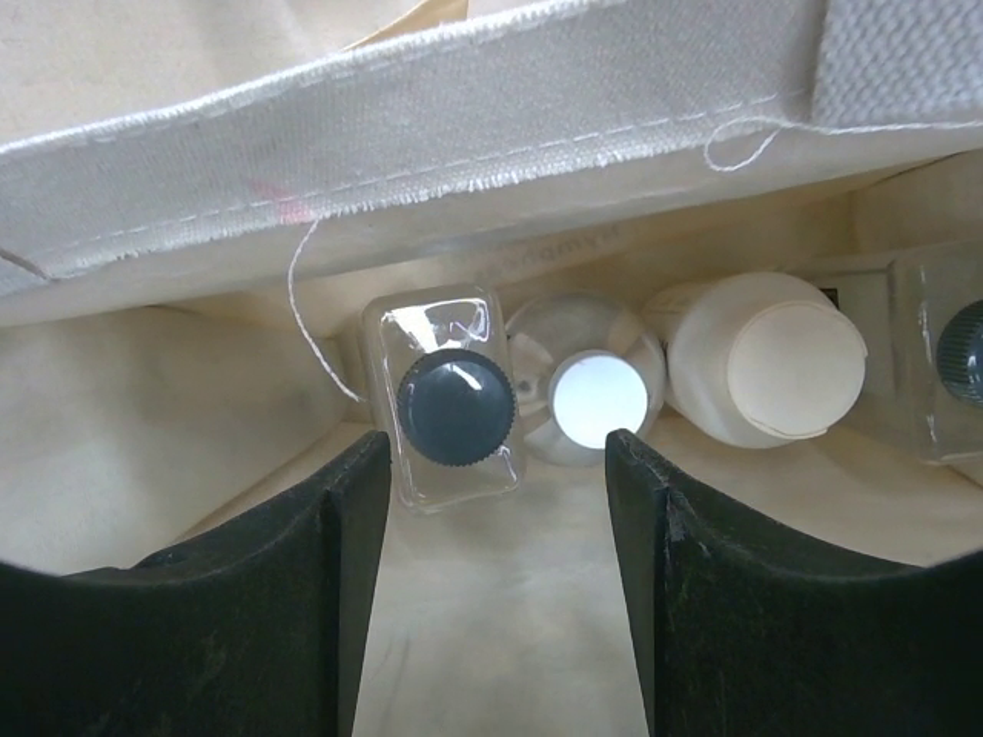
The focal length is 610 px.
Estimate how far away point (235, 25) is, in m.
0.334
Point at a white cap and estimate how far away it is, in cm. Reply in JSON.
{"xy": [599, 395], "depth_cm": 19.0}
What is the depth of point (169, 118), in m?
0.081
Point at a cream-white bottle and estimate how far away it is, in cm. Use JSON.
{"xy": [776, 364], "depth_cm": 20.2}
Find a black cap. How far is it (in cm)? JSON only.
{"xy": [453, 403], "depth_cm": 17.0}
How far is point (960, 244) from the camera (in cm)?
20.1
